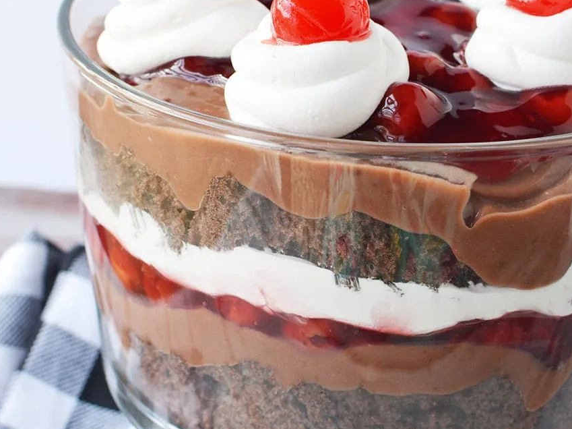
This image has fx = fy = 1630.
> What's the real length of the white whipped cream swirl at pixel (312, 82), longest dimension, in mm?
53 mm
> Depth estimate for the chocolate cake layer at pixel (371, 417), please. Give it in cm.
49.2 cm
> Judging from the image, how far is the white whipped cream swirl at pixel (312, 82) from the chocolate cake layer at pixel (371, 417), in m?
0.103 m
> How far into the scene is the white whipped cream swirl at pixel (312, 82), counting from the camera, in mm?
473 mm
